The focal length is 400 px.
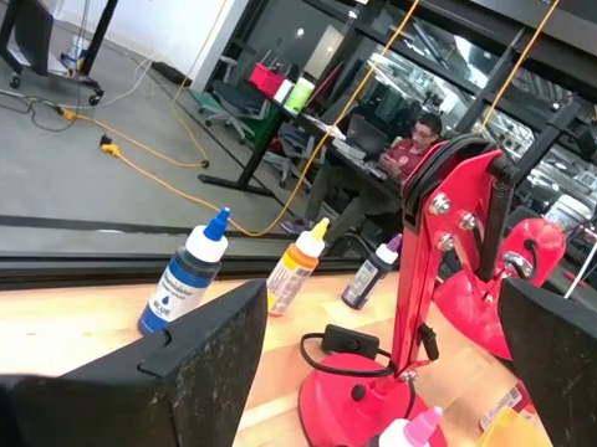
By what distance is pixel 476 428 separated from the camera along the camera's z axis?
45.8 cm

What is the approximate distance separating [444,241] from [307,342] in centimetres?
27.5

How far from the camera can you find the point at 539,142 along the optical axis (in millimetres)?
1071

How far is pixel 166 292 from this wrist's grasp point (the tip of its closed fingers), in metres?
0.24

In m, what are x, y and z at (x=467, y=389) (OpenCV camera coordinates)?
(0.234, 0.231, 0.533)

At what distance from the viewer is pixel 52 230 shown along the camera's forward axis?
173.4 centimetres

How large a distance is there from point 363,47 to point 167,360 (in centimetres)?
371.1

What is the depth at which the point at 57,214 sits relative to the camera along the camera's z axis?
1.83 meters

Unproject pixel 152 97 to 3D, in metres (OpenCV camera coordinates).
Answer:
(-1.318, -1.149, 3.811)

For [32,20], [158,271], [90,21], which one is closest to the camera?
[158,271]

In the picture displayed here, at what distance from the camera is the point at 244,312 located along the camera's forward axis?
0.296ft

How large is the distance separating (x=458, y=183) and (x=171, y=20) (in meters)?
4.11

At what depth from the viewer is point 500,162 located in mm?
163

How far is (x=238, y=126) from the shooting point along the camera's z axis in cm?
349.2

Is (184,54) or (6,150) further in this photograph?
(184,54)

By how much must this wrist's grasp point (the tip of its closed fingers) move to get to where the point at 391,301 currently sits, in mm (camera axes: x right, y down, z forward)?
(134, 110, 551)

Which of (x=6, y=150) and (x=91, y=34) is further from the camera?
(x=91, y=34)

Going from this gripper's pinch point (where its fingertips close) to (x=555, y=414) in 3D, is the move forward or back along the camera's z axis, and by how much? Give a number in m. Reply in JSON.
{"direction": "back", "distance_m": 0.032}

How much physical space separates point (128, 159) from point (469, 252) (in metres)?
2.68

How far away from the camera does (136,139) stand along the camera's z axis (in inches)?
112.37

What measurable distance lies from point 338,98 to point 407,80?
582 millimetres

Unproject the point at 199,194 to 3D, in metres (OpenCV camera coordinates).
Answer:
(-0.629, -0.187, 2.674)

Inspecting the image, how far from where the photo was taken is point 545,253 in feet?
1.25

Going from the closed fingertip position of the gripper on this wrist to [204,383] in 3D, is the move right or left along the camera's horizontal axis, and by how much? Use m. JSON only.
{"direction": "left", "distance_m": 0.038}

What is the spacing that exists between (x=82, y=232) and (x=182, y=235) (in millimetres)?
501

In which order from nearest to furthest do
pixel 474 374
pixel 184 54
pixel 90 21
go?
pixel 474 374 < pixel 90 21 < pixel 184 54

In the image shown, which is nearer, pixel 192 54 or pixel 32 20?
pixel 32 20
